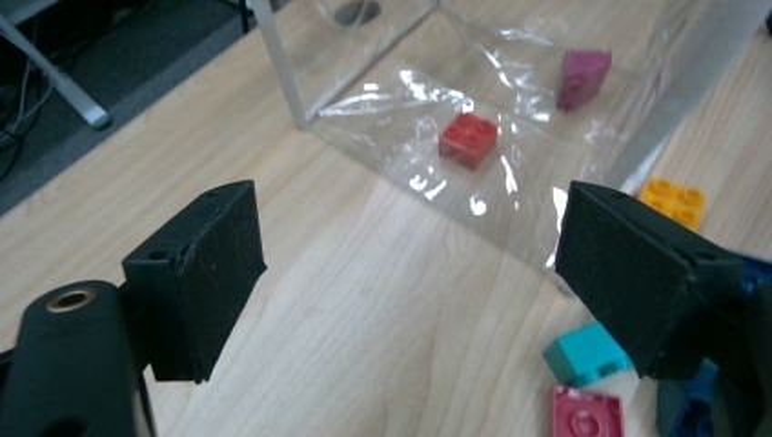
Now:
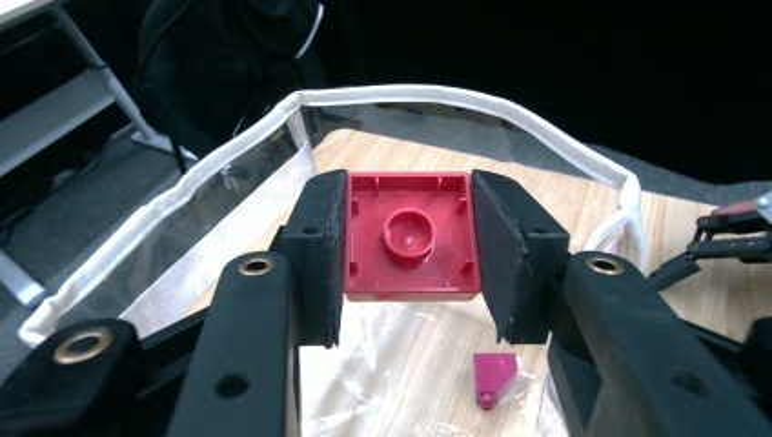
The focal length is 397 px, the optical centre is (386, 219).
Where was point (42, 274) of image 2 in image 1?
[105, 101]
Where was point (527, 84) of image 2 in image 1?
out of view
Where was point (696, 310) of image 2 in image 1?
out of view
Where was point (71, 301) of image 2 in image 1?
out of view
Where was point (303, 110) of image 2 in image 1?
out of view
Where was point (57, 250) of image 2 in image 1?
[117, 82]
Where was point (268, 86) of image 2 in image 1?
out of view
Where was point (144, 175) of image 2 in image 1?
[200, 22]
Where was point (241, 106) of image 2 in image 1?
out of view
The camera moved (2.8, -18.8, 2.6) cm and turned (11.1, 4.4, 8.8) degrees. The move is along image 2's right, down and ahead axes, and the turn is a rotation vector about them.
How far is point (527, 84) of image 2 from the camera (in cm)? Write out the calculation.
Match in image 1: out of view, so can't triangulate
Depth by eye ≈ 96.6 cm
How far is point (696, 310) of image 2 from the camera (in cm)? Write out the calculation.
Match in image 1: out of view, so can't triangulate
Depth by eye ≈ 32.9 cm
